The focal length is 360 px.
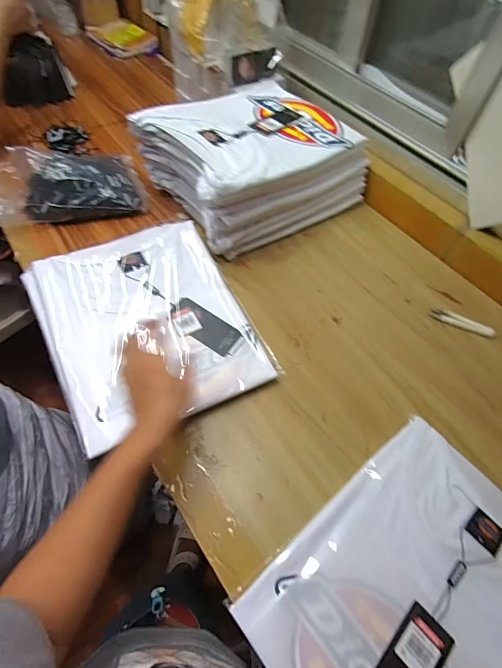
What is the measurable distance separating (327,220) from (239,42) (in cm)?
37.8

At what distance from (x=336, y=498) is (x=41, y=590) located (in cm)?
30.4

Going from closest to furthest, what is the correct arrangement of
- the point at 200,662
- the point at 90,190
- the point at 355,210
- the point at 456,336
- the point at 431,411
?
the point at 200,662 → the point at 431,411 → the point at 456,336 → the point at 90,190 → the point at 355,210

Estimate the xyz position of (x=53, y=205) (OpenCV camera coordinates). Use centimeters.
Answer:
(-35.6, -23.2, 64.7)

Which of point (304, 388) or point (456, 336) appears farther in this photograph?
point (456, 336)

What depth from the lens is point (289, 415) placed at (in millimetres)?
490

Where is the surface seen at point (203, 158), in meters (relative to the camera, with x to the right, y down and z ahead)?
(-0.070, -0.259, 0.529)

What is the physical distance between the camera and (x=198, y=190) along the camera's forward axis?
0.523 m

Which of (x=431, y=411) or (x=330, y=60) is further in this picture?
(x=330, y=60)

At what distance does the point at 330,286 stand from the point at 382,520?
0.363 meters

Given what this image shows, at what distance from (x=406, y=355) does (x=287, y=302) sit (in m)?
0.204

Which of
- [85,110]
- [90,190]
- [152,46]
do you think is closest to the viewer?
[90,190]

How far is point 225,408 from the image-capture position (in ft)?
1.586

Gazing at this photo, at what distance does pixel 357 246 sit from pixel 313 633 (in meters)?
0.582

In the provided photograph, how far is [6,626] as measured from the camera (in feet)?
0.757

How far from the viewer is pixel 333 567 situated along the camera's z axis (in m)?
0.388

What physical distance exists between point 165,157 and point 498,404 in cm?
66.3

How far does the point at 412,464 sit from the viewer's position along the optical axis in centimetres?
44.6

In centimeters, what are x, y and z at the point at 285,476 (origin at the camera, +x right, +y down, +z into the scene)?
(4.4, 17.9, 44.7)

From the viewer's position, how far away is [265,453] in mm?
459

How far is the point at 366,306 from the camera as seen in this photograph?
604 millimetres

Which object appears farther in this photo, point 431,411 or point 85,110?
point 85,110

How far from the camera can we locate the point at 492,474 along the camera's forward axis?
47.3 cm
